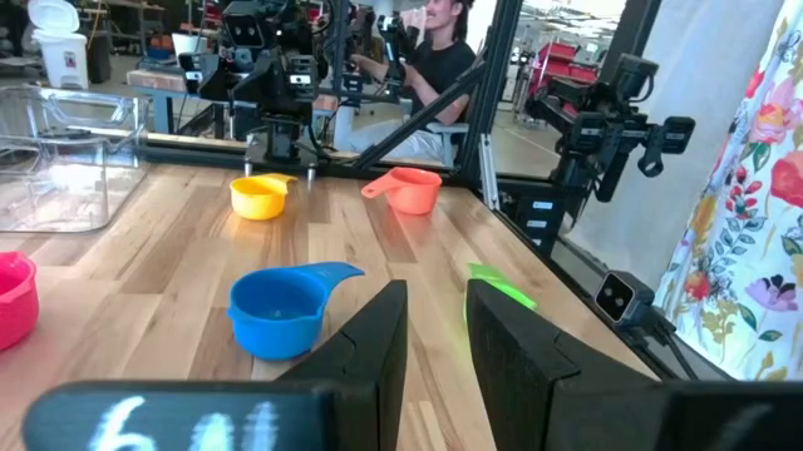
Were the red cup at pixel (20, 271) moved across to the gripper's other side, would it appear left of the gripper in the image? no
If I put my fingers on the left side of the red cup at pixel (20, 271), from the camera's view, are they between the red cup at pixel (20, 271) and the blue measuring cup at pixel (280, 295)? no
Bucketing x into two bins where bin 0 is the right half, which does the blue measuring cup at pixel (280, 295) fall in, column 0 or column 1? column 1
